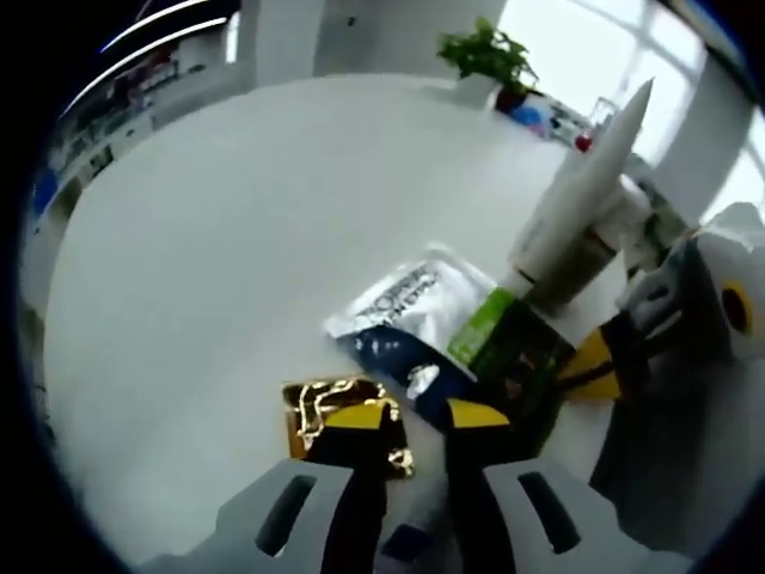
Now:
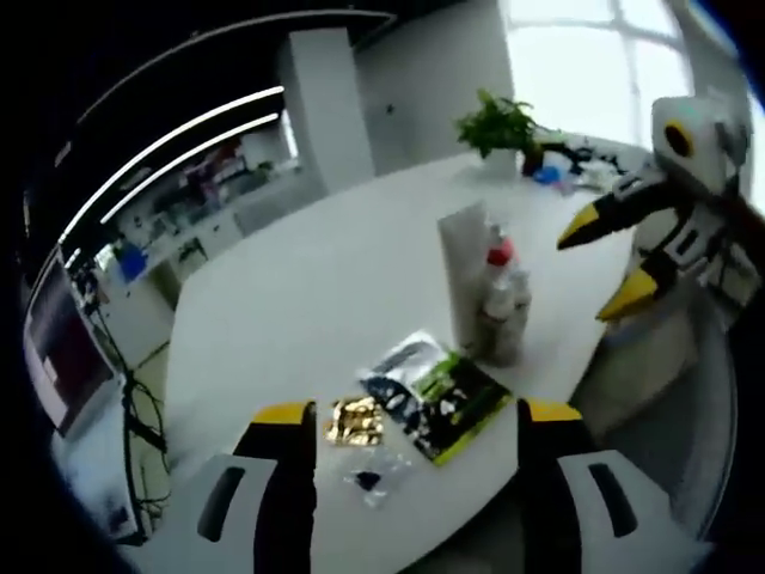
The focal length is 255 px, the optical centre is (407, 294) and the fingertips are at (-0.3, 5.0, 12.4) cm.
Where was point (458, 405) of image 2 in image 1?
[525, 384]
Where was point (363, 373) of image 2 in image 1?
[336, 325]
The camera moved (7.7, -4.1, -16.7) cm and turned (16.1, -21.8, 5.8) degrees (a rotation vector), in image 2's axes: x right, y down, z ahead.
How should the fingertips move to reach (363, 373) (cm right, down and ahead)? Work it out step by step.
Match in image 1: (336, 325)
Lens distortion: small
Without the rotation = (336, 325) rotated by (-16.1, 21.8, -5.8) degrees = (441, 403)
Parallax in x = 441 - 363 = 78 px
Pixels from centre = 441 - 407 = 34 px
Depth = (focal length × move right - pixels from centre × move ahead) / parallax = (255 × 7.7 - 34 × (-16.7)) / 78 = (1963.5 - (-567.8)) / 78 = 2531.3 / 78 = 32.5 cm
Right of the camera ≈ -5.8 cm
Down from the camera ≈ 10.6 cm
Offset = (right, down, depth) - fingertips = (-5.8, 10.6, 32.5) - (-0.3, 5.0, 12.4) = (-5.5, 5.6, 20.1) cm
Is that point where the fingertips would close? no
